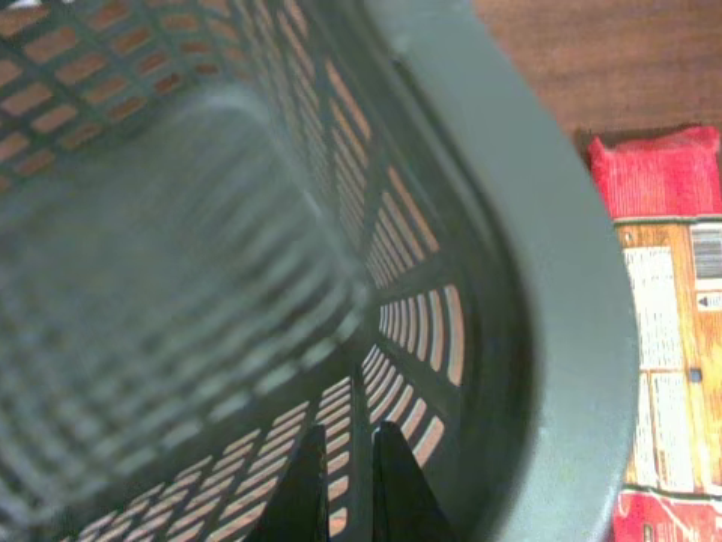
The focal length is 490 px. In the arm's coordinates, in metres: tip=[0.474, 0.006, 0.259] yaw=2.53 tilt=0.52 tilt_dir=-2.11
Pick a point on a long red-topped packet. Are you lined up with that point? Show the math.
Long red-topped packet: at (683, 499)
Going straight down, the gripper lands at: (375, 350)
Error right in the image: about 0.198 m
Error up in the image: about -0.089 m
Image right, in the arm's axes = (cos(yaw), sin(yaw)) = (cos(2.53), sin(2.53)) = (-0.819, 0.574)
Image up, in the arm's axes = (-sin(yaw), cos(yaw)) = (-0.574, -0.819)
Move = error right * image right + error up * image up = 0.198 * (-0.819, 0.574) + (-0.089) * (-0.574, -0.819) = (-0.111, 0.187) m
New position = tip + move = (0.474, 0.006) + (-0.111, 0.187) = (0.363, 0.193) m
Length of the move = sqrt((-0.111)^2 + 0.187^2) = 0.217 m
Lined up (within 0.02 m)? 0.217 >= 0.02, so no
